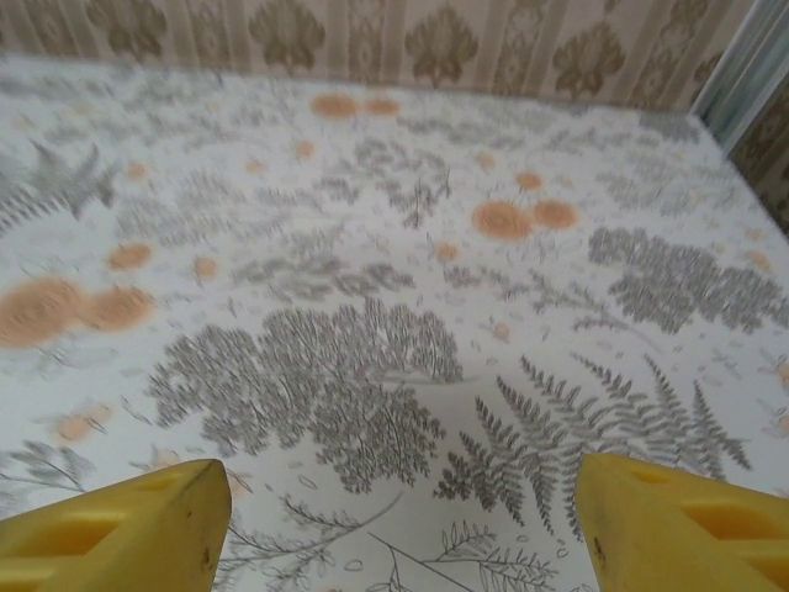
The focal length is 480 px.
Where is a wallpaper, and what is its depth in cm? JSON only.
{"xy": [645, 54], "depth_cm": 45.2}
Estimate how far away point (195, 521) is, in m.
0.079
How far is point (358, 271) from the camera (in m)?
0.292
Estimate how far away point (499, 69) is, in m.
0.465
